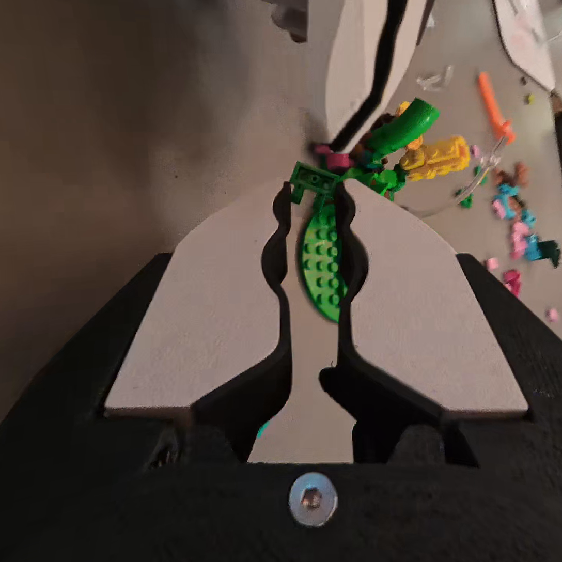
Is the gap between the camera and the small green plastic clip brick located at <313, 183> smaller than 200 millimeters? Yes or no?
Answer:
yes
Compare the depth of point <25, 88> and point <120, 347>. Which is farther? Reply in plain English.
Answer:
Point <25, 88> is further away.
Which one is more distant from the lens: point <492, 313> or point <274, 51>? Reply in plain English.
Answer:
Probably point <274, 51>.
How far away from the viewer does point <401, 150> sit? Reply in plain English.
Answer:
Roughly 267 millimeters from the viewpoint.
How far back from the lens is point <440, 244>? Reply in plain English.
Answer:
About 94 millimeters.
